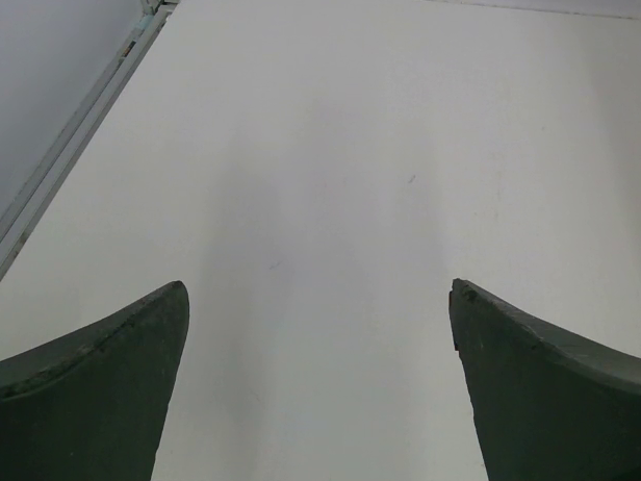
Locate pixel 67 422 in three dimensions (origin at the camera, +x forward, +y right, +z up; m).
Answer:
(0.077, -0.044, -0.032)

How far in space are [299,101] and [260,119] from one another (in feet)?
0.12

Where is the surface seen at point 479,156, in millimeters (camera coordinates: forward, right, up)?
(325, 116, 61)

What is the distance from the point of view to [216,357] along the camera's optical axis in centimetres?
23.9

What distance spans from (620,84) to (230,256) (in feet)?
1.17

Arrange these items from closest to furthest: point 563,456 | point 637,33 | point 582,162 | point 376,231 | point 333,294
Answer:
point 563,456, point 333,294, point 376,231, point 582,162, point 637,33

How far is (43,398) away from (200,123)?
29.9 centimetres

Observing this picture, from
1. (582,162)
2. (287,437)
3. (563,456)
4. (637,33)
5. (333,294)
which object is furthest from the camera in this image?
(637,33)

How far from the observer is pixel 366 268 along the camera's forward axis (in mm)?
271

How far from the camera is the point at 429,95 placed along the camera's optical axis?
36.4 cm

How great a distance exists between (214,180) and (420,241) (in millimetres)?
145

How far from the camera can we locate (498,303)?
11.6 cm

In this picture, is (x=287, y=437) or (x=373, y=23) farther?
(x=373, y=23)

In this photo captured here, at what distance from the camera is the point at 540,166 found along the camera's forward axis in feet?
1.05

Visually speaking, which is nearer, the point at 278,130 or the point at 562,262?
the point at 562,262

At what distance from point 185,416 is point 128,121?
0.23 m

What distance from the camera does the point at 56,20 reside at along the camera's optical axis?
0.36 meters

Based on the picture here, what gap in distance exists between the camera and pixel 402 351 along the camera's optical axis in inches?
9.53

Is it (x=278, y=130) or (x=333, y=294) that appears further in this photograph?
(x=278, y=130)

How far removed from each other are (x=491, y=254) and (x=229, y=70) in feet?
0.86

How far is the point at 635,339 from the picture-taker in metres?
0.25

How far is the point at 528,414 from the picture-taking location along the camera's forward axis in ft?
0.31

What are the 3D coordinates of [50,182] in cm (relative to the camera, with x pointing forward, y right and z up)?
(34.1, -20.7, 4.4)
